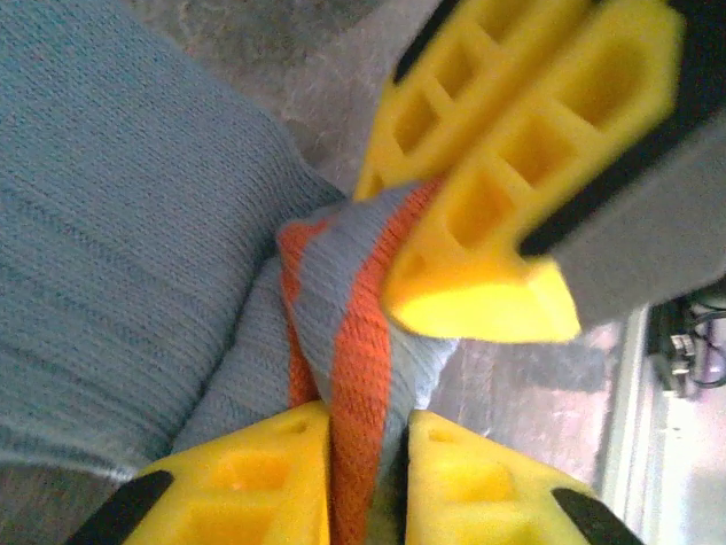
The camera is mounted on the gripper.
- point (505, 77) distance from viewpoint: 74 mm
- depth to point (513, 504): 60 mm
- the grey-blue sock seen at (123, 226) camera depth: 87 mm
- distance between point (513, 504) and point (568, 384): 192 mm
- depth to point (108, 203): 86 mm
